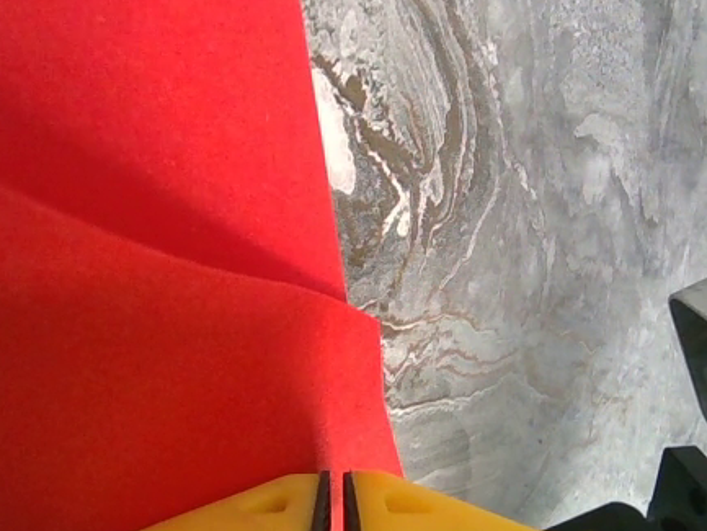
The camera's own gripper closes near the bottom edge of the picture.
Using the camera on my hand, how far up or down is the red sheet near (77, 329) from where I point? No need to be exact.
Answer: About 4 cm up.
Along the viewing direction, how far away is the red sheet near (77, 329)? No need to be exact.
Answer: Estimated at 7 cm.
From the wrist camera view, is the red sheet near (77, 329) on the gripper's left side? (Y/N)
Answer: Y
